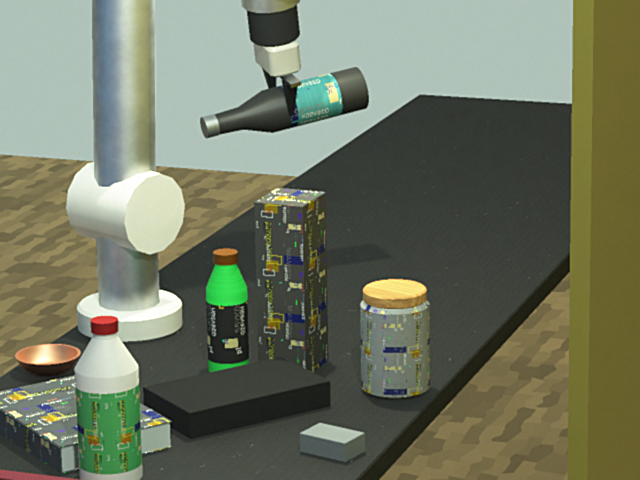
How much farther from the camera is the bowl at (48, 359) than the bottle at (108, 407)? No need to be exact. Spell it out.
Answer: Forty-two centimetres.
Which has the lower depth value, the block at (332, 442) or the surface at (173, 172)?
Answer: The block at (332, 442).
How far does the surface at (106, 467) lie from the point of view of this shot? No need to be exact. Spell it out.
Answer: Two hundred sixty centimetres.
